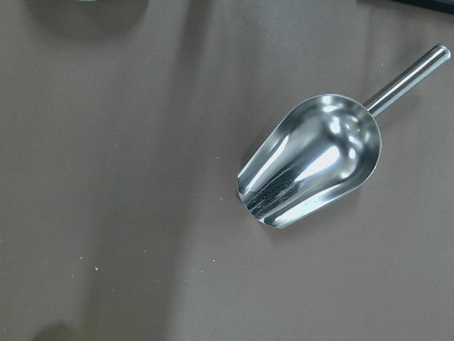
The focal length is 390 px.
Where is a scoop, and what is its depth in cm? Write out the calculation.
Pixel: (312, 165)
Endpoints: (312, 97), (379, 158)
Apparent size = √((379 − 312)² + (158 − 97)²) = 91 px
Physical size ≈ 8.5 cm
Distance = focal length × physical size / apparent size = 390 × 8.5 / 91 = 36.4 cm
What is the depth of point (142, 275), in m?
0.391
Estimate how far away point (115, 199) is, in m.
0.396
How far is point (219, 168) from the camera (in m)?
0.401
